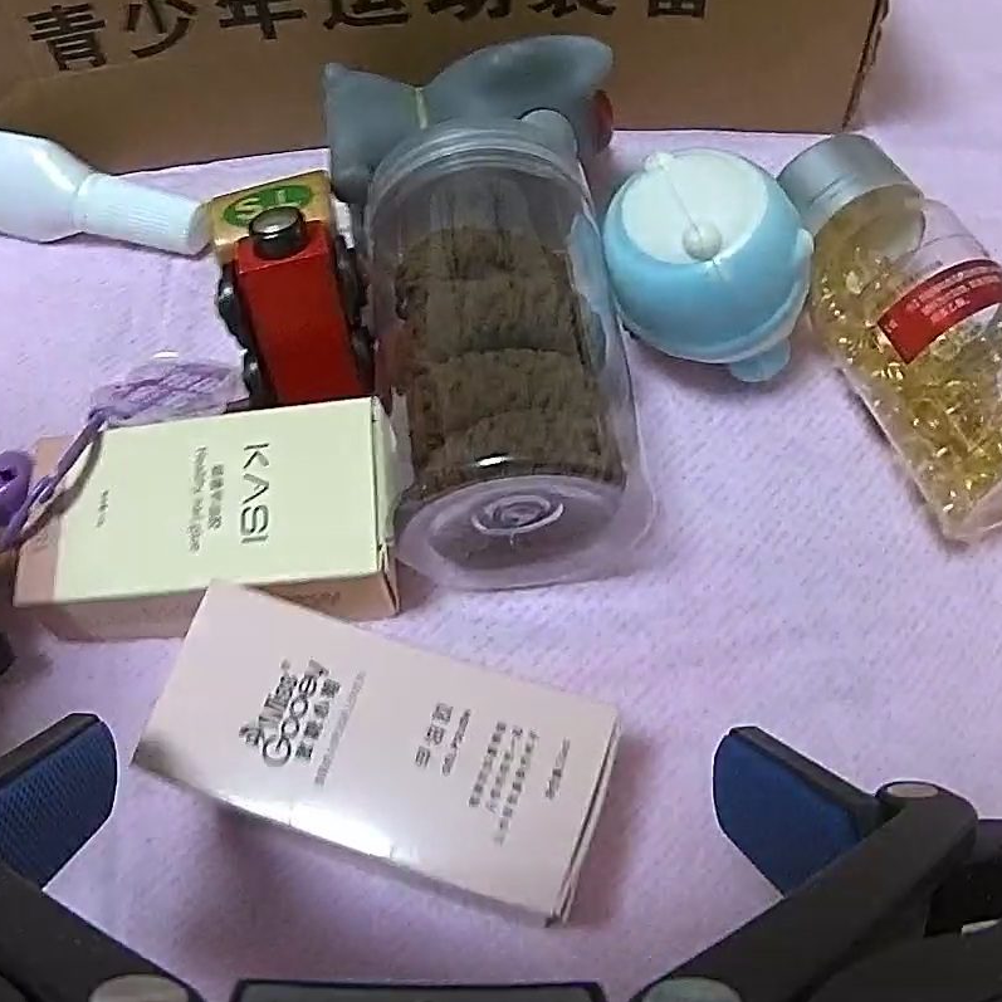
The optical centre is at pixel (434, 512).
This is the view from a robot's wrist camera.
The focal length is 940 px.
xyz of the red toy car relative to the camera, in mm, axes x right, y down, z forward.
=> [-25, -45, 187]
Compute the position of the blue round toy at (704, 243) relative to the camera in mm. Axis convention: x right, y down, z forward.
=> [56, -53, 173]
